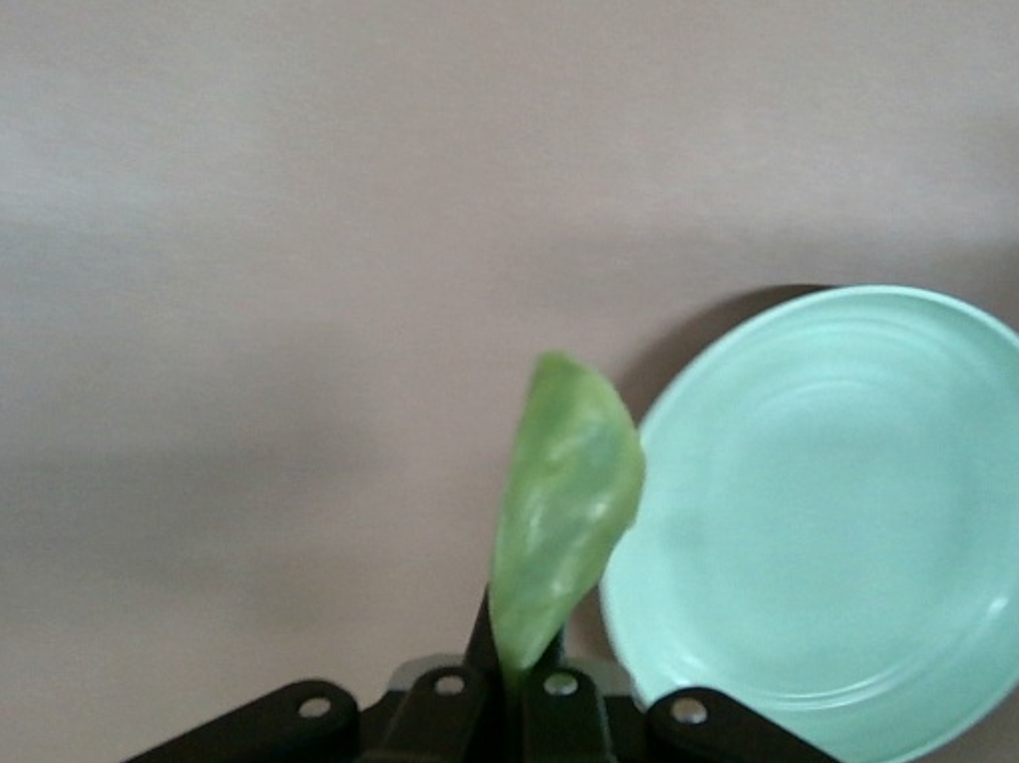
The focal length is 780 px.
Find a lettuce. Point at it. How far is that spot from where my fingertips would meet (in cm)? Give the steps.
Where the fingertips would meet: at (523, 649), depth ≈ 16.4 cm
Lettuce: at (561, 540), depth ≈ 13.2 cm
Ahead = object depth − fingertip depth = 13.2 − 16.4 = -3.2 cm
Right of the fingertips ≈ 0.8 cm
Down from the fingertips ≈ -3.1 cm
Distance = √(ahead² + right² + down²) = √((-3.2)² + 0.8² + (-3.1)²) = 4.5 cm
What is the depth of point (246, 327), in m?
0.264
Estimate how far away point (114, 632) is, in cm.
27.3
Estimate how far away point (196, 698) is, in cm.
28.1
